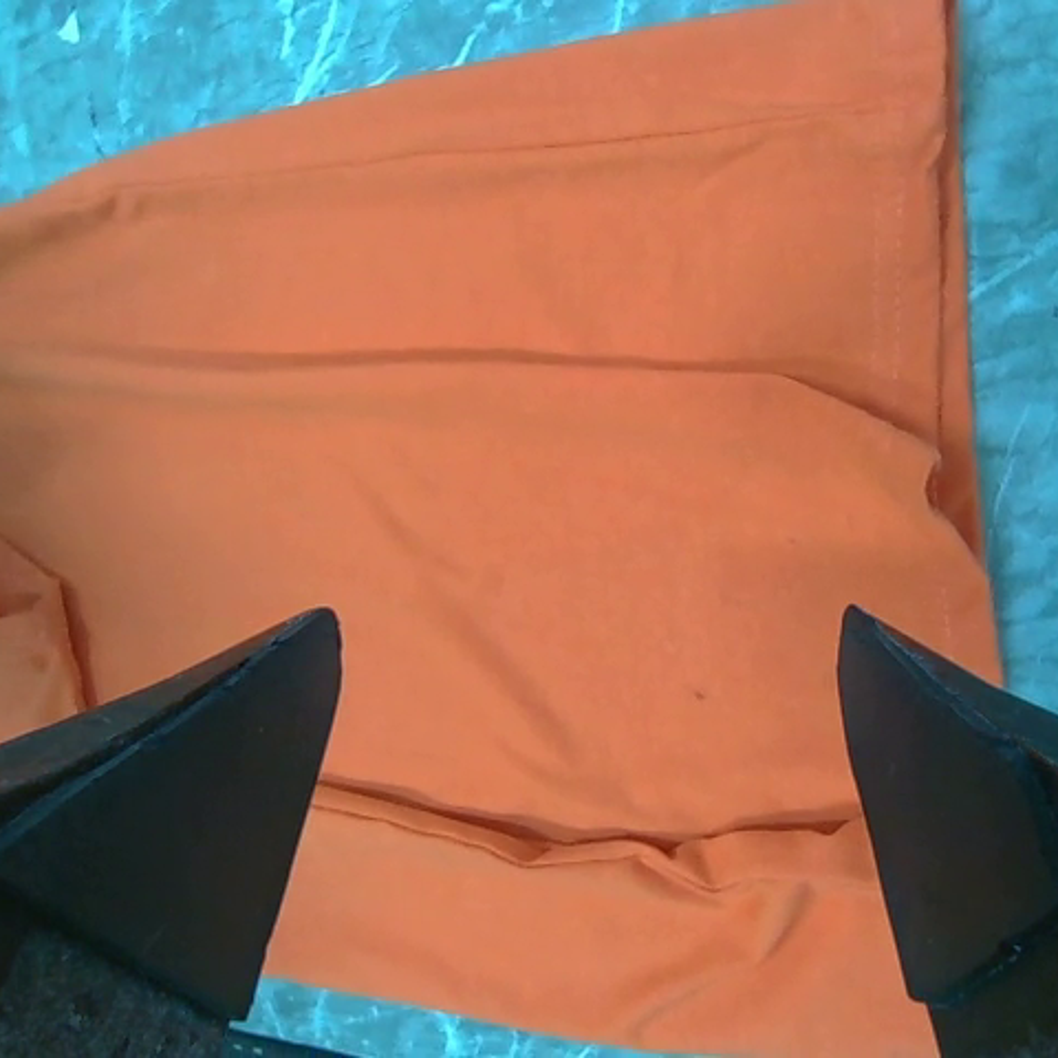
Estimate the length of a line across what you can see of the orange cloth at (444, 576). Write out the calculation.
True size ≈ 33.5 cm
Endpoints: (444, 73), (444, 1008)
Apparent size = 1008 − 73 = 935 px
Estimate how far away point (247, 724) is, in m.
0.113
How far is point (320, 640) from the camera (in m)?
0.140
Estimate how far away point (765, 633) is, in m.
0.265
